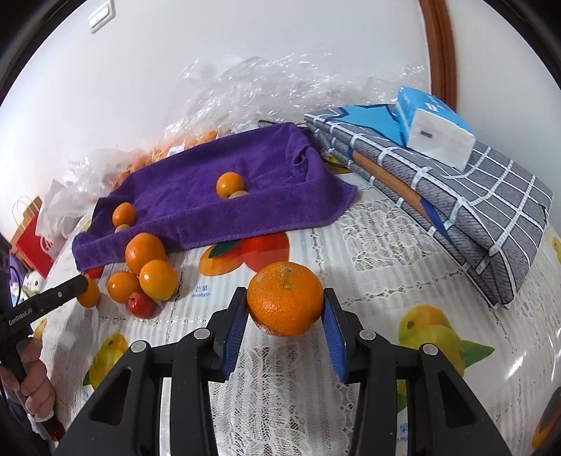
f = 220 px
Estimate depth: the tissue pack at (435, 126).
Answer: 17.5 centimeters
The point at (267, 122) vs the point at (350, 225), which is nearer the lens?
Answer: the point at (350, 225)
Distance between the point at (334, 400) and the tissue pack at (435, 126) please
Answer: 27.1 centimeters
